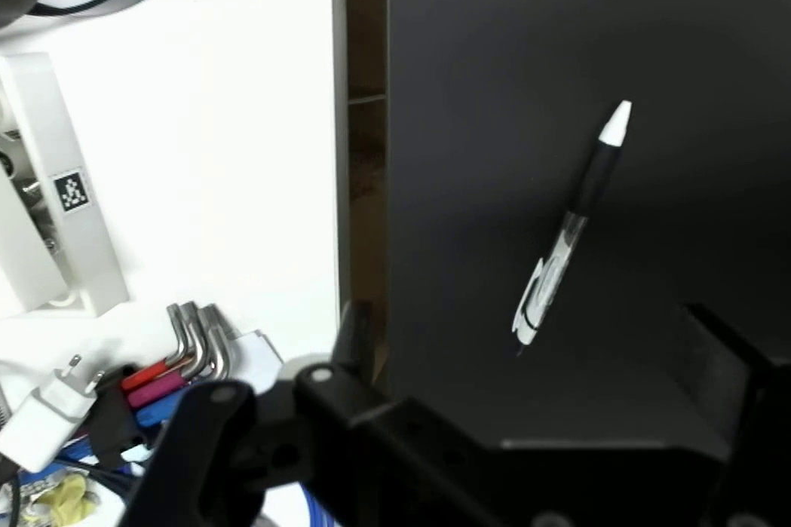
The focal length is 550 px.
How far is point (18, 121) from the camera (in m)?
0.314
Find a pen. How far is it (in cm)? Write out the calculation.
Pixel: (550, 268)
Endpoints: (517, 338), (630, 103)
Size in pixels = sqrt((630 - 517)**2 + (338 - 103)**2) = 261 px
Real size ~ 12.9 cm
Distance from the camera = focal length * real size / size in pixels = 550 * 12.9 / 261 = 27.2 cm
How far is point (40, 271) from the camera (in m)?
0.316
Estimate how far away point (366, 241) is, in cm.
34.6
